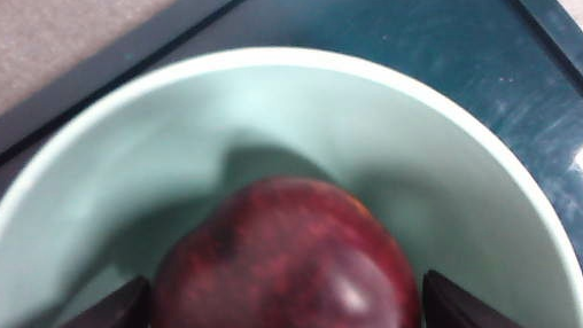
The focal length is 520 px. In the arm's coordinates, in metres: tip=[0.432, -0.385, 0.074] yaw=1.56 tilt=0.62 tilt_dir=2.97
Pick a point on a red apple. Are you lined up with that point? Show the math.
Red apple: at (286, 305)
Going straight down, the gripper lands at: (292, 288)
Gap right in the picture ~ -0.004 m
Gap up in the picture ~ -0.003 m
Picture right, in the arm's axes = (cos(yaw), sin(yaw)) = (cos(1.56), sin(1.56)) = (0.011, 1.000)
Picture up, in the arm's axes = (-sin(yaw), cos(yaw)) = (-1.000, 0.011)
Move = gap right * picture right + gap up * picture up = -0.004 * (0.011, 1.000) + (-0.003) * (-1.000, 0.011) = (0.003, -0.004) m
New position = tip + move = (0.432, -0.385) + (0.003, -0.004) = (0.435, -0.389) m
Distance to move = sqrt(0.003**2 + (-0.004)**2) = 0.005 m
Lined up (within 0.02 m)? 0.005 < 0.02, so yes
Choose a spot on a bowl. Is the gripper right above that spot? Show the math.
Bowl: at (135, 171)
Going straight down, the gripper lands at: (292, 288)
Gap right in the picture ~ -0.037 m
Gap up in the picture ~ 0.028 m
Picture right, in the arm's axes = (cos(yaw), sin(yaw)) = (cos(1.56), sin(1.56)) = (0.011, 1.000)
Picture up, in the arm's axes = (-sin(yaw), cos(yaw)) = (-1.000, 0.011)
Move = gap right * picture right + gap up * picture up = -0.037 * (0.011, 1.000) + 0.028 * (-1.000, 0.011) = (-0.028, -0.037) m
New position = tip + move = (0.432, -0.385) + (-0.028, -0.037) = (0.404, -0.422) m
Distance to move = sqrt((-0.028)**2 + (-0.037)**2) = 0.046 m
Lined up (within 0.02 m)? 0.046 >= 0.02, so no
